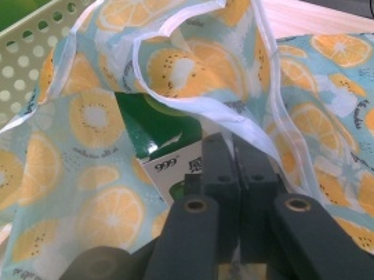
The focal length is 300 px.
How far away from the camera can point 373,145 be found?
0.199 meters

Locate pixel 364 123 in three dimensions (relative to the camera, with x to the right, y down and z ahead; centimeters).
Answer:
(12.8, -1.2, 20.9)

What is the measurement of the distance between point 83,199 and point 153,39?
0.409ft

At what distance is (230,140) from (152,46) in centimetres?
6.2

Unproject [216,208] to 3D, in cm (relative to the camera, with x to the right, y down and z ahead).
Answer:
(0.7, 1.6, 7.0)

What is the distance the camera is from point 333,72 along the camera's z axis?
0.240 metres

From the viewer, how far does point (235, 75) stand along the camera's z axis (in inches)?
5.84

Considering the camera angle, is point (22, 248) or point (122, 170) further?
point (122, 170)

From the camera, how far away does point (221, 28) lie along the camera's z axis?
5.81 inches

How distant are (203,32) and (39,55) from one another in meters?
0.174

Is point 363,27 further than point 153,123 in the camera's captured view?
Yes

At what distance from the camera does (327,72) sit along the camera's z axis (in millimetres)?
240

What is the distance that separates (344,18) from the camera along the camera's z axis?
31.8 cm

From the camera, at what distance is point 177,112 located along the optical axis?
5.48 inches

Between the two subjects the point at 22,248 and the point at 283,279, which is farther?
the point at 22,248

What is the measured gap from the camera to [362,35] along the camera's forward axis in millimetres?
268

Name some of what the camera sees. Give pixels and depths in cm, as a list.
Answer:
- box [160,137]: 13.1 cm

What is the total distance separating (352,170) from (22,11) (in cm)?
38.9
